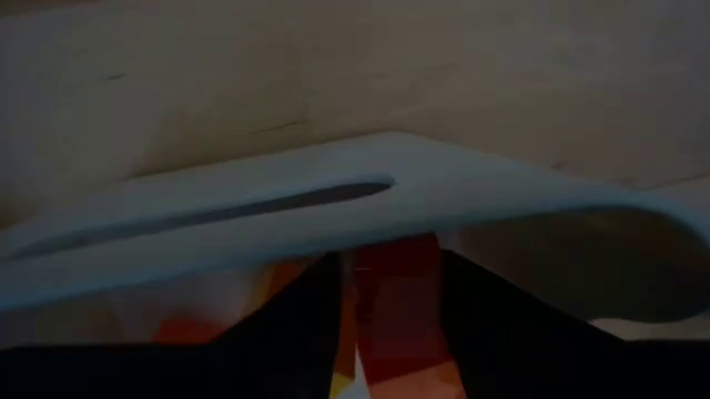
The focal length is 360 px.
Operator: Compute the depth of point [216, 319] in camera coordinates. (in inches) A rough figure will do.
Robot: Point [216, 319] sits about 6 inches away.
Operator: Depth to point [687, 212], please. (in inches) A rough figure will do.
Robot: It's 6 inches away.
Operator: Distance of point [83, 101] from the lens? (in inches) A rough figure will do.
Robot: Estimated at 4 inches.
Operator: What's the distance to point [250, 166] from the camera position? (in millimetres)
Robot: Estimated at 116 millimetres.
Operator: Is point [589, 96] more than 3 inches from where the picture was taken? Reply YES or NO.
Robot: YES
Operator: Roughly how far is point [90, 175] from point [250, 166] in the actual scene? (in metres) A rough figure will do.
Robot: Around 0.05 metres, point to point.
